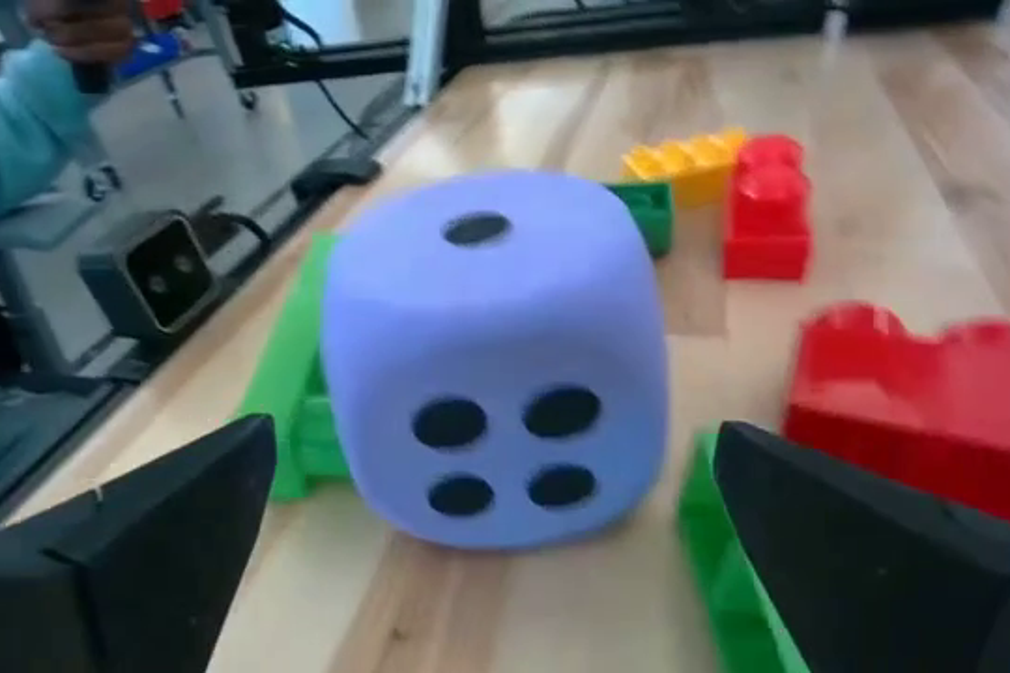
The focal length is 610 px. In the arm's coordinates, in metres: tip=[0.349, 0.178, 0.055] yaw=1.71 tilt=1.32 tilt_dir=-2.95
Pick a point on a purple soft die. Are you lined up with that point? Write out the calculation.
Purple soft die: at (485, 356)
Where the gripper would land if lowered straight down: (536, 639)
Offset right in the image: about -0.001 m
Offset up in the image: about 0.023 m
Image right, in the arm's axes = (cos(yaw), sin(yaw)) = (cos(1.71), sin(1.71)) = (-0.139, 0.990)
Image up, in the arm's axes = (-sin(yaw), cos(yaw)) = (-0.990, -0.139)
Move = offset right * image right + offset up * image up = -0.001 * (-0.139, 0.990) + 0.023 * (-0.990, -0.139) = (-0.023, -0.004) m
New position = tip + move = (0.349, 0.178) + (-0.023, -0.004) = (0.326, 0.174) m
Length of the move = sqrt((-0.023)^2 + (-0.004)^2) = 0.023 m
Lined up (within 0.02 m)? 0.023 >= 0.02, so no
